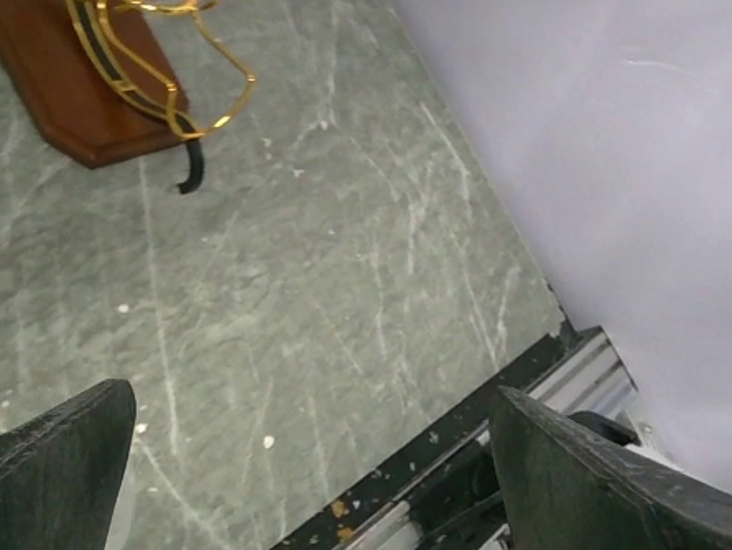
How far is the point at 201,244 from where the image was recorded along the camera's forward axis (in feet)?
1.807

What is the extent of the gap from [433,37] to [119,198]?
1.608 ft

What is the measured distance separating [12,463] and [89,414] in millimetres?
27

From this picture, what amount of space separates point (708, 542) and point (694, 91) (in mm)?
692

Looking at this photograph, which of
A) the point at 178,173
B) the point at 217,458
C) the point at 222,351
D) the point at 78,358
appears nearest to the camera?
the point at 78,358

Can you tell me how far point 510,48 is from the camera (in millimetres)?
778

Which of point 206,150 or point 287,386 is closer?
point 287,386

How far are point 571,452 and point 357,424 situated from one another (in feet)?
1.588

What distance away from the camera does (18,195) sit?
0.476 meters

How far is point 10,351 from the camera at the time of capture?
435 millimetres

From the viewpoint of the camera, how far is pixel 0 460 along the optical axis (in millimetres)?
89

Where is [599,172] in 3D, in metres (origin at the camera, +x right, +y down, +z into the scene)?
(0.263, -0.115, 0.758)

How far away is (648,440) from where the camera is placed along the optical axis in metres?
0.813

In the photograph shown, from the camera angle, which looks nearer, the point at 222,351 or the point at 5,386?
the point at 5,386

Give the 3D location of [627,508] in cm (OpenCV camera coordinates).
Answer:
(3.5, 3.2, 8.8)

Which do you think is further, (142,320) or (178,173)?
(178,173)

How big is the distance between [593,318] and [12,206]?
0.668 m

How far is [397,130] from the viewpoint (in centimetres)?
74.2

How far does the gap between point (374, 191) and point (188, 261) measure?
0.758ft

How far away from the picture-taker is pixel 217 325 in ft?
1.748

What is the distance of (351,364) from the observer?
0.597m

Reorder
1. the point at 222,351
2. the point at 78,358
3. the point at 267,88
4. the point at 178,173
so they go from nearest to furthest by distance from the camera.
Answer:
the point at 78,358 < the point at 222,351 < the point at 178,173 < the point at 267,88

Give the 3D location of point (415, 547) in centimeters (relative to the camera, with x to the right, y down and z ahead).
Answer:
(4.4, 24.5, 56.9)
